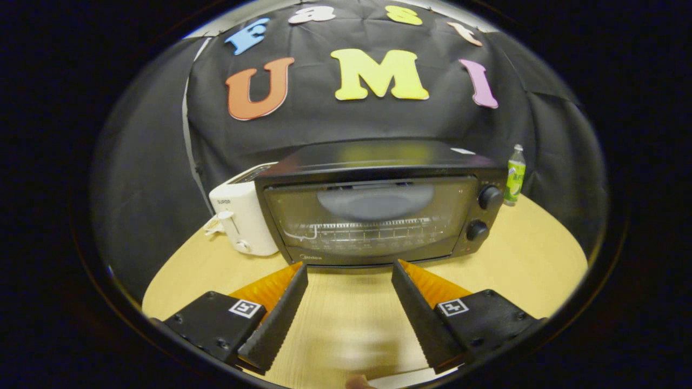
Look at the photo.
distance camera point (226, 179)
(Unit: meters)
0.624 meters.
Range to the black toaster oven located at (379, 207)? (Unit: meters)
0.185 meters.
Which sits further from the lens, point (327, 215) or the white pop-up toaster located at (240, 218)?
The white pop-up toaster located at (240, 218).
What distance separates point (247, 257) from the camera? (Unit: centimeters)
30.4 centimeters.
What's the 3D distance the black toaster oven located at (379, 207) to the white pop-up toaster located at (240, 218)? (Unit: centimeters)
22.6 centimeters.
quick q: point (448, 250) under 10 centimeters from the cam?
No.
